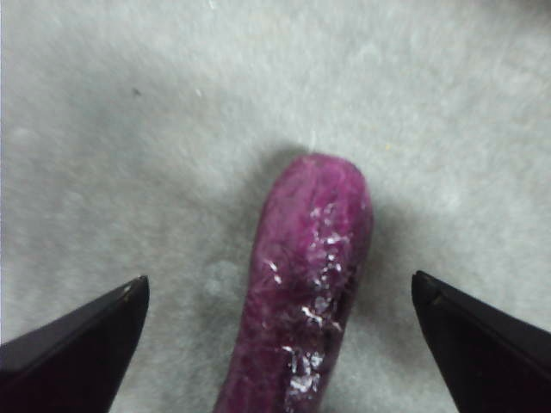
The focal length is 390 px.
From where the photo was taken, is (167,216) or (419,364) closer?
(419,364)

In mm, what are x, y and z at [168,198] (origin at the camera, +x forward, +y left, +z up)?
(174, 51, 4)

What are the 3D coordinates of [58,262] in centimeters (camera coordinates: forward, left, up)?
(17.9, 10.2, -2.5)

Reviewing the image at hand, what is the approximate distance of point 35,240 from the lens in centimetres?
18.2

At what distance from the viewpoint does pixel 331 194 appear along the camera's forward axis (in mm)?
134

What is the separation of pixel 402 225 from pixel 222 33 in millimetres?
118

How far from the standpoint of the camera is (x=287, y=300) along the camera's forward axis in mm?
124

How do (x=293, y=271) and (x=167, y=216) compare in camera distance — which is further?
(x=167, y=216)

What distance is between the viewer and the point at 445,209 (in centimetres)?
15.6

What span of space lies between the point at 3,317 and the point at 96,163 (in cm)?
8.2

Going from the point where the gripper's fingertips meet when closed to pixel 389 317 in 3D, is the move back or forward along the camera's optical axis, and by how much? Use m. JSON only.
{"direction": "forward", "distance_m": 0.022}

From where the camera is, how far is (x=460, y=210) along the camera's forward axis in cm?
15.5

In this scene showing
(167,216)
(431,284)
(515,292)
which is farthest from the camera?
(167,216)

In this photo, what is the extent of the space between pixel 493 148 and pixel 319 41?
85 mm

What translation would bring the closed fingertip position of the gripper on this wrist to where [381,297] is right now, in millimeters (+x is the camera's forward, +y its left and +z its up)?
(24, -40, -9)

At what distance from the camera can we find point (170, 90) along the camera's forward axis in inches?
7.10

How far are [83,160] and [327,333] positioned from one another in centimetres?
13.6

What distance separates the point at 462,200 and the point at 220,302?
0.11 m

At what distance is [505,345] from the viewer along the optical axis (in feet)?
0.29

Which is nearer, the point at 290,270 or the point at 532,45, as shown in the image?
the point at 290,270

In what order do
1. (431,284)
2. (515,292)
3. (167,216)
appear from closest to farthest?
(431,284) → (515,292) → (167,216)

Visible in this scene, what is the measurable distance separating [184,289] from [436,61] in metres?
0.14

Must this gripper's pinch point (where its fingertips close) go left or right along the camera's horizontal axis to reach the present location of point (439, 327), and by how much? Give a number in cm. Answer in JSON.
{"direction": "right", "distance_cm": 4.6}

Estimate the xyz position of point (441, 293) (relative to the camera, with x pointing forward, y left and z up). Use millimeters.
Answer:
(113, -46, -25)

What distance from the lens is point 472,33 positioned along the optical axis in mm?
162

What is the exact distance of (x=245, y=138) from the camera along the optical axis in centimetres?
17.2

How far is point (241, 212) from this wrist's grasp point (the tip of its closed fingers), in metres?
0.05
